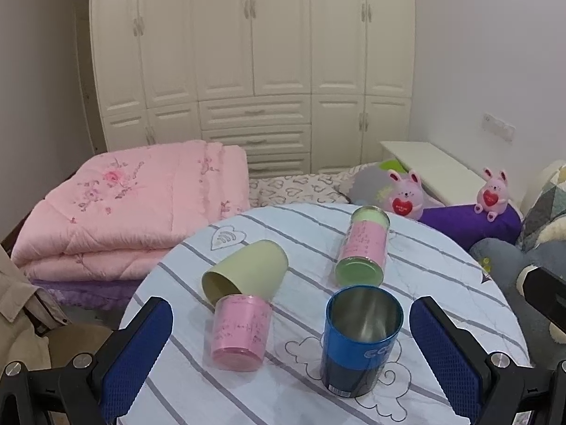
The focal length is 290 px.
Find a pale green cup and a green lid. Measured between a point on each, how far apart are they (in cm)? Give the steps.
Pale green cup: at (255, 270), depth ~ 34.1 cm
Green lid: at (353, 270), depth ~ 36.6 cm
Offset across the image ~ 12.6 cm
Depth offset = 36.6 - 34.1 = 2.5 cm
Distance = sqrt(offset across the image**2 + depth offset**2) = sqrt(12.6**2 + 2.5**2) = 12.8 cm
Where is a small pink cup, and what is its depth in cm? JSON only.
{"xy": [242, 316], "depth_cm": 28.2}
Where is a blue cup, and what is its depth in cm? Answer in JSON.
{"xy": [364, 322], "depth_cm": 22.2}
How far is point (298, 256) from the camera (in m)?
0.454
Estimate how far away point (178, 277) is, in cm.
41.2
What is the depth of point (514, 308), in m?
0.608
